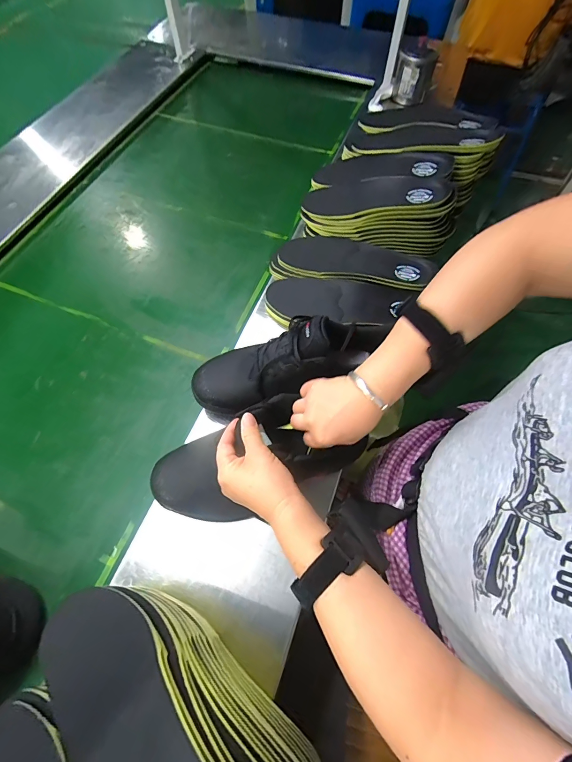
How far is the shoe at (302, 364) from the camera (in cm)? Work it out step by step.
Edges: (200, 405), (390, 326)
Actual span parallel to the image plane: about 28.9 cm
Span in pixels = sqrt((390 - 200)^2 + (405 - 326)^2) = 206 px
Focal length: about 340 px
Distance = focal length * actual span / span in pixels = 340 * 28.9 / 206 = 47.7 cm
